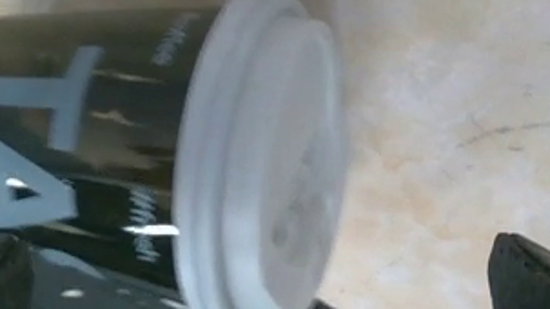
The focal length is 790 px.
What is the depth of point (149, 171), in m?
0.17
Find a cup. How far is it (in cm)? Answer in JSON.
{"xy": [137, 142], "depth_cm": 17.2}
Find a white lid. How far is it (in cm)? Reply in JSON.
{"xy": [260, 164], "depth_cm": 16.8}
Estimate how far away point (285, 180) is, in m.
0.18
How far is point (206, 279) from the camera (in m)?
0.17
